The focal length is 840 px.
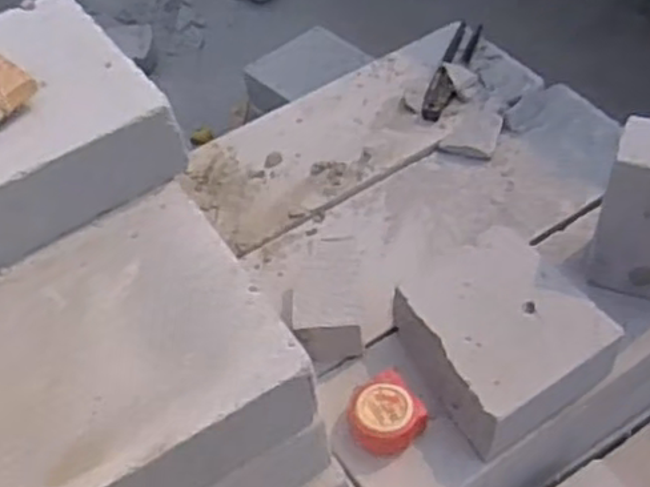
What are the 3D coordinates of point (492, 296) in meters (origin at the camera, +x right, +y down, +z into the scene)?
(0.181, 0.057, 0.898)

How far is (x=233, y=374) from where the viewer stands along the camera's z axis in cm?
59.2

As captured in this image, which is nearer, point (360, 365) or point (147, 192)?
point (147, 192)

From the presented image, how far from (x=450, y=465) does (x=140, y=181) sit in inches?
16.30

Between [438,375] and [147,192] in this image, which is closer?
[147,192]

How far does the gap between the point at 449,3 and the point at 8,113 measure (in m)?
1.87

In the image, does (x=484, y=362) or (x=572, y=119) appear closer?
(x=484, y=362)

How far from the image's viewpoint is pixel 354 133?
3.897 feet

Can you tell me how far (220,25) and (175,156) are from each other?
66.56 inches

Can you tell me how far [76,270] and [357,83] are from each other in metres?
0.71

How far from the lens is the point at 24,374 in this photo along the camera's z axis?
2.022 ft

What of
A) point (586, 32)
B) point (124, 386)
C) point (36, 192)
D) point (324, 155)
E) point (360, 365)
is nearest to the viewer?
point (124, 386)

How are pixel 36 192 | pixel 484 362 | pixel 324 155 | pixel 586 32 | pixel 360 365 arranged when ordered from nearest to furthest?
pixel 36 192
pixel 484 362
pixel 360 365
pixel 324 155
pixel 586 32

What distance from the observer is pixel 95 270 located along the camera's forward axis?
664 millimetres

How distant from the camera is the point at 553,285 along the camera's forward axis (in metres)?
0.90

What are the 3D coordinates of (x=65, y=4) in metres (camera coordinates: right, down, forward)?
(-0.226, -0.209, 0.782)

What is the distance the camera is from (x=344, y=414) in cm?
89.3

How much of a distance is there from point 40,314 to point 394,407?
37.2 centimetres

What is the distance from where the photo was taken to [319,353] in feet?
3.04

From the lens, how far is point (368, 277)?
40.48 inches

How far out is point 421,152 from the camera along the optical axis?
1155 mm

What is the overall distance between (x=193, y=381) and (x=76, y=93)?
25.6 cm

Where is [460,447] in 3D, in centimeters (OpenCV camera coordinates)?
(13.9, 21.0, 84.7)
